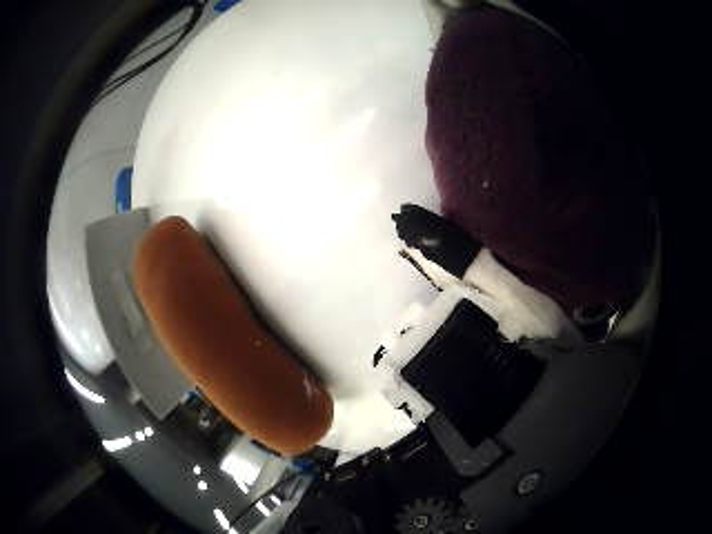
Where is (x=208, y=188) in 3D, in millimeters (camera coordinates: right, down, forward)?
(-121, -63, 103)

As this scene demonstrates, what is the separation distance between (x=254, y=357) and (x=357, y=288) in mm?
77

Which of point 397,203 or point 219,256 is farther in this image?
point 219,256

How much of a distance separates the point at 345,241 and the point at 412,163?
4.8 centimetres

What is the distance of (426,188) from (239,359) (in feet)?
0.439

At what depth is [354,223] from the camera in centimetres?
7.9

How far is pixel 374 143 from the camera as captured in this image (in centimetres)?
6.5

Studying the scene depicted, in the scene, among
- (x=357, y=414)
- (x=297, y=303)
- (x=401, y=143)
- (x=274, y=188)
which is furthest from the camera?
(x=357, y=414)

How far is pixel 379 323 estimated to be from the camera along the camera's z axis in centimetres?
9.3

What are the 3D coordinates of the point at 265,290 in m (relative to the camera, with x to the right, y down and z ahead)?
(-0.063, 0.019, 0.112)

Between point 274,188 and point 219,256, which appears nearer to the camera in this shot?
point 274,188

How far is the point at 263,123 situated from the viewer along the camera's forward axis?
0.245 ft

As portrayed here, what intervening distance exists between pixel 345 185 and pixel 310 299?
69mm

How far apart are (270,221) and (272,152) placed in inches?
1.62

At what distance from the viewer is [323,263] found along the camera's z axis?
9.1 centimetres

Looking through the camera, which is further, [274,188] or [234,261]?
[234,261]

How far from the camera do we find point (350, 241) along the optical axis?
83 millimetres

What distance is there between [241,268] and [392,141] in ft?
0.422

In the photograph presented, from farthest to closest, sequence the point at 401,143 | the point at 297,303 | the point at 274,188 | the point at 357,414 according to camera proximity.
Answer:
the point at 357,414 > the point at 297,303 > the point at 274,188 > the point at 401,143

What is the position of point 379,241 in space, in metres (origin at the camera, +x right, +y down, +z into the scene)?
(0.012, -0.011, 0.079)

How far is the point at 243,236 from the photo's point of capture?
0.104 metres

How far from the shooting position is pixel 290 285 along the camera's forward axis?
10.3 centimetres

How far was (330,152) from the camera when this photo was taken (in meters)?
0.072
